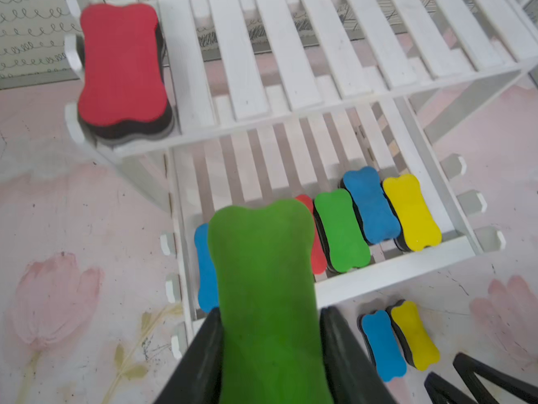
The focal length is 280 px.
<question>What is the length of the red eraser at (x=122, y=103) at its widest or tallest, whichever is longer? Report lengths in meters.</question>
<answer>Estimated 0.069 m.</answer>
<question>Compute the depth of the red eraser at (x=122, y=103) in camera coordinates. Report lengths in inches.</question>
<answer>It's about 5.0 in away.</answer>
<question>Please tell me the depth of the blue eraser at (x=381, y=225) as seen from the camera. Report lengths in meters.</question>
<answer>Roughly 0.264 m from the viewpoint.</answer>
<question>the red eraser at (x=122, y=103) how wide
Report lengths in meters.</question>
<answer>0.035 m or so.</answer>
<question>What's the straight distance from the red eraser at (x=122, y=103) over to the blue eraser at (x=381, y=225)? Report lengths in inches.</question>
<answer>Close to 9.3 in.</answer>
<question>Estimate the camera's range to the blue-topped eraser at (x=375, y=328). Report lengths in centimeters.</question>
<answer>Roughly 35.2 cm from the viewpoint.</answer>
